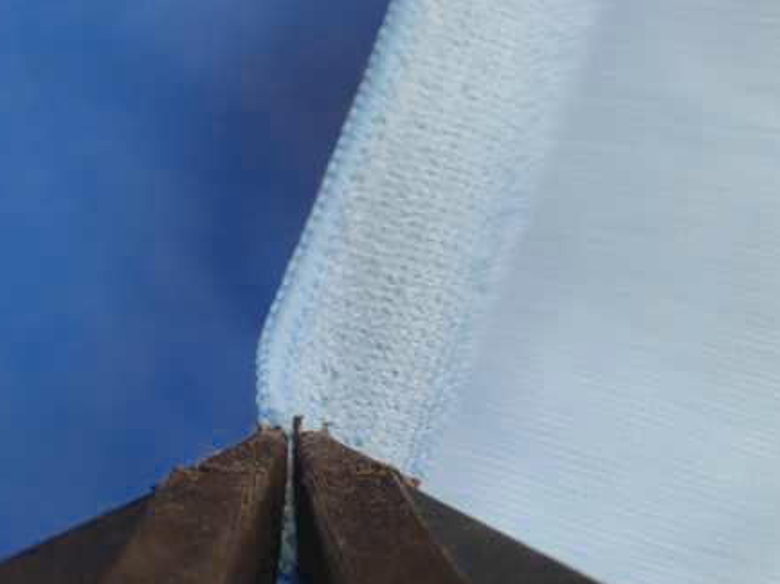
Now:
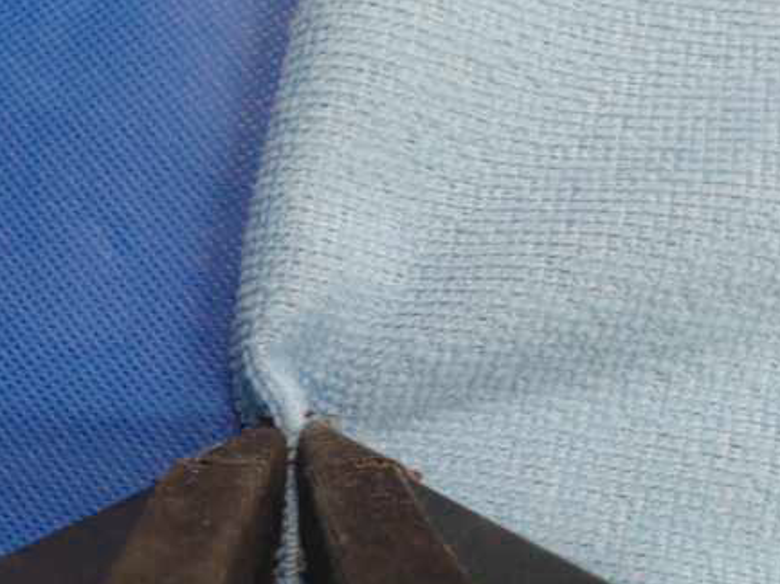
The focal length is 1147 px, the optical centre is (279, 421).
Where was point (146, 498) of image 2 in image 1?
on the gripper
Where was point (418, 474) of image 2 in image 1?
moved
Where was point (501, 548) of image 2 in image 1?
on the gripper
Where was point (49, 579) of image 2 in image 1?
on the gripper
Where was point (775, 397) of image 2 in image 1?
out of view
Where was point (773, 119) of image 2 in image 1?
out of view
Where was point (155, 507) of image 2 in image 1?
on the gripper
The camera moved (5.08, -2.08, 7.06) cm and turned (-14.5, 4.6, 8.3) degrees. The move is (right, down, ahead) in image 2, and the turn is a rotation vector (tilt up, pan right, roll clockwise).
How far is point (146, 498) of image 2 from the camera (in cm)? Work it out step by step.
In image 1: it moves with the camera, so can't triangulate
Depth by eye ≈ 11.4 cm
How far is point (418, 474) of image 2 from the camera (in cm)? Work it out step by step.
In image 1: it moved, so can't triangulate
Depth by eye ≈ 14.2 cm
